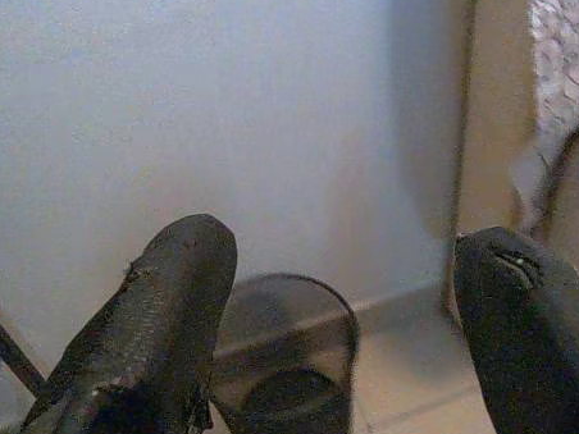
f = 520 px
How far into the scene is the bin, counting from the camera? Report lengths in cm. -> 91.9 cm
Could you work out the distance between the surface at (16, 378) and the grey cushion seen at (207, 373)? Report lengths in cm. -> I'd need a view that shows the grey cushion, and this one doesn't.
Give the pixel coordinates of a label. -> I'd need a view that shows the label, and this one doesn't.
